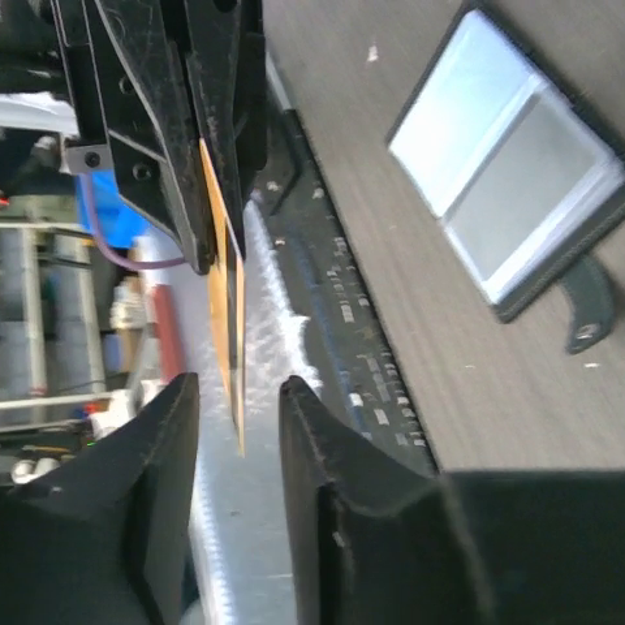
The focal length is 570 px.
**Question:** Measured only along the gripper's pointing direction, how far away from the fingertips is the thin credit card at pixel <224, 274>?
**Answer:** 2.5 centimeters

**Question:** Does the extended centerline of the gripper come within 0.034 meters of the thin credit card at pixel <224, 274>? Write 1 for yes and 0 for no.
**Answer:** 1

